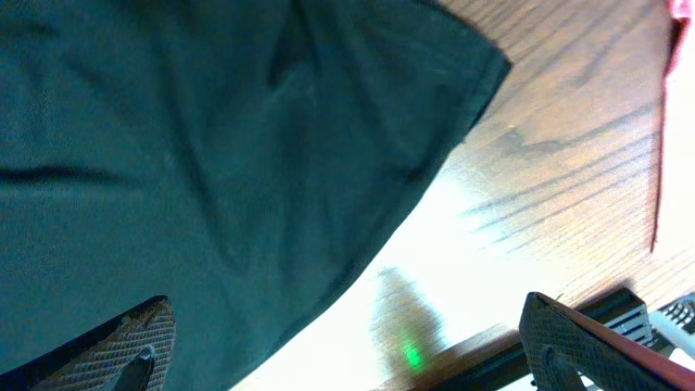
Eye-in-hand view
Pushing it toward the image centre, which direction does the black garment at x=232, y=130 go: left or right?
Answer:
right
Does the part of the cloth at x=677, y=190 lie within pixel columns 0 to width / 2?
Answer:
no
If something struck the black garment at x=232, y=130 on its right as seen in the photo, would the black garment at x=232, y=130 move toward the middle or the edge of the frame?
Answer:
the edge
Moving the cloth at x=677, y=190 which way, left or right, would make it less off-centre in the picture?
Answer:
left
